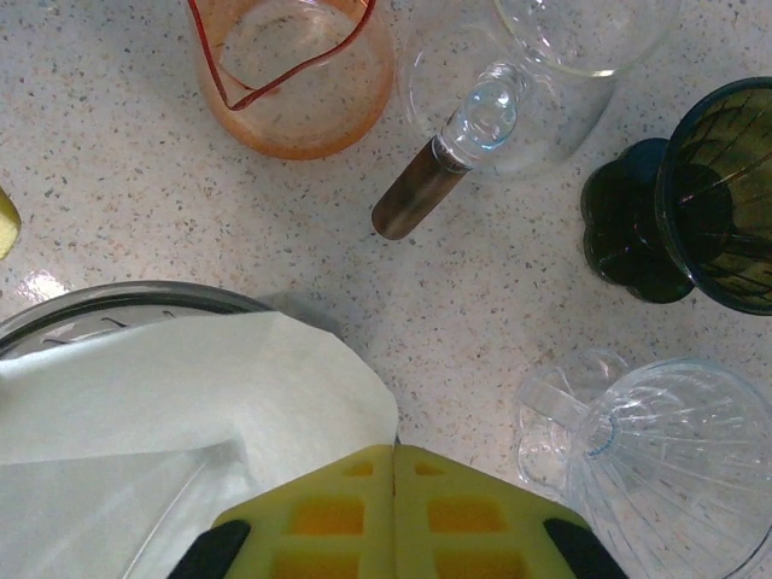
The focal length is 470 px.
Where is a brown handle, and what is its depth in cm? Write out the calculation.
Position in the image: (416, 199)
Edges: (397, 178), (431, 210)
Span in pixels = √((431 - 397)² + (210 - 178)²) = 47 px
Actual span ≈ 2.1 cm
Depth = focal length × actual span / span in pixels = 470 × 2.1 / 47 = 21.0 cm
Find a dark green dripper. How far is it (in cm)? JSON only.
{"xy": [706, 199], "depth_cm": 26.2}
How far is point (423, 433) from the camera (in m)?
0.27
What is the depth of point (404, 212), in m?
0.22
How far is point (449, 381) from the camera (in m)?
0.28
